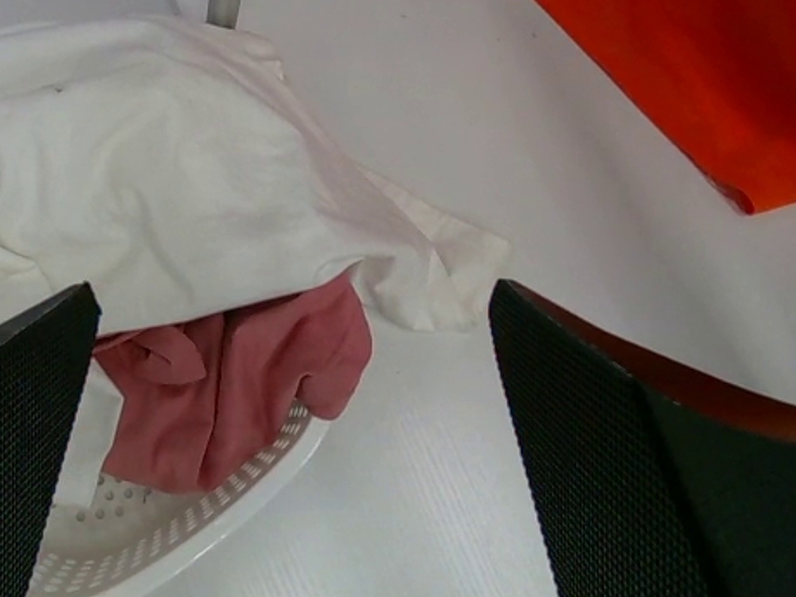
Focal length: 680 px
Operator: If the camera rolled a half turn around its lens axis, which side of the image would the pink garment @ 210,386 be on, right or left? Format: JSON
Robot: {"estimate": "right"}
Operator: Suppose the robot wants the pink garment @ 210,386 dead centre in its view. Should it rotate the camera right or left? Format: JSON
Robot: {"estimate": "left"}
